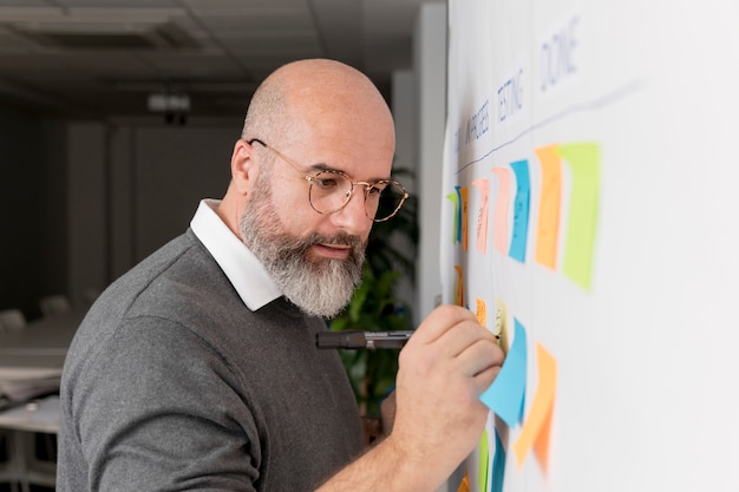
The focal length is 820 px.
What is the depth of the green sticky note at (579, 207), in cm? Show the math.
Endpoints: (578, 142), (578, 285)
Physical span ≈ 8.0 cm
Span in the image = 285 − 142 = 143 px
Distance = focal length × physical span ÷ span in the image = 820 × 8.0 ÷ 143 = 45.9 cm
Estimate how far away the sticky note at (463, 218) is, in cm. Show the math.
Endpoints: (463, 187), (463, 250)
Physical span ≈ 8.2 cm
Span in the image = 250 − 187 = 63 px
Distance = focal length × physical span ÷ span in the image = 820 × 8.2 ÷ 63 = 106.7 cm
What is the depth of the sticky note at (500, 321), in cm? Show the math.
Endpoints: (500, 298), (502, 349)
Physical span ≈ 4.7 cm
Span in the image = √((502 − 500)² + (349 − 298)²) = 51 px
Distance = focal length × physical span ÷ span in the image = 820 × 4.7 ÷ 51 = 75.6 cm
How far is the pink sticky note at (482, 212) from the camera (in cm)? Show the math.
Endpoints: (480, 178), (485, 253)
Physical span ≈ 8.0 cm
Span in the image = √((485 − 480)² + (253 − 178)²) = 75 px
Distance = focal length × physical span ÷ span in the image = 820 × 8.0 ÷ 75 = 87.5 cm
